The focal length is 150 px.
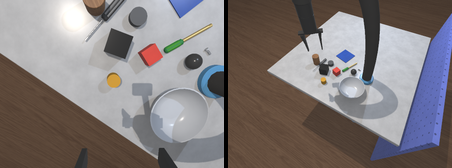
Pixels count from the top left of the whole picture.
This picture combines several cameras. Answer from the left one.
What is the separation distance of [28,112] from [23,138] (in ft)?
0.824

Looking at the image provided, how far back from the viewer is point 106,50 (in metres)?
0.318

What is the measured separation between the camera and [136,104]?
1.332 ft

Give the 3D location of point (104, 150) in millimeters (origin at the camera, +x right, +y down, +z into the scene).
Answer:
(-70, 610, 1335)

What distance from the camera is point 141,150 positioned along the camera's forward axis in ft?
4.446

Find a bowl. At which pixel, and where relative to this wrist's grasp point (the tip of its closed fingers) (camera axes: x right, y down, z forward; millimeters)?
(179, 115), offset (184, 31, 294)

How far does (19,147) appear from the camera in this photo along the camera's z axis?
50.68 inches

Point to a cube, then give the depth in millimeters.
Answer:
(118, 43), 317 millimeters

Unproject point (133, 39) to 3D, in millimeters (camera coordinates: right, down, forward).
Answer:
(55, -111, 366)

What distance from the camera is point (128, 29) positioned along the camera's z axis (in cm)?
36.0

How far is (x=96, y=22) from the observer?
0.353 metres

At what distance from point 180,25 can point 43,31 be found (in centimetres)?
33.8

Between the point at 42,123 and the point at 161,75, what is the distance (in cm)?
118.2

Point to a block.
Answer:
[150, 54]

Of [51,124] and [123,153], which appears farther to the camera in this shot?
[123,153]

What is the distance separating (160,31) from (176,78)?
13.0 centimetres

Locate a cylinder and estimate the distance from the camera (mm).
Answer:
[113,80], 355 mm

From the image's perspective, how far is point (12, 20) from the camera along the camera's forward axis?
13.47 inches

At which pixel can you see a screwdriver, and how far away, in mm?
[108, 12], 332 mm

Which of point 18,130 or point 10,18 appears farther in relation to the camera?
point 18,130

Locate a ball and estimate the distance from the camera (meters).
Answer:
(193, 61), 0.349 meters

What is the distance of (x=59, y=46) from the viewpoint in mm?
361
